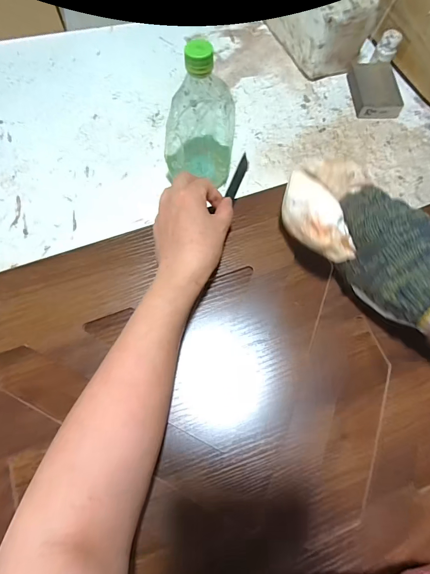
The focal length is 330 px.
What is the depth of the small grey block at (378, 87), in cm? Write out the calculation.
Opposite edges: (377, 61), (377, 119)
True size ≈ 9.7 cm
Apparent size = 119 − 61 = 58 px
Depth = focal length × true size / apparent size = 330 × 9.7 / 58 = 55.2 cm
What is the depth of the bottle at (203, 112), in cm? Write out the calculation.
Opposite edges: (211, 44), (194, 175)
True size ≈ 16.8 cm
Apparent size = √((211 − 194)² + (175 − 44)²) = 132 px
Depth = focal length × true size / apparent size = 330 × 16.8 / 132 = 42.0 cm
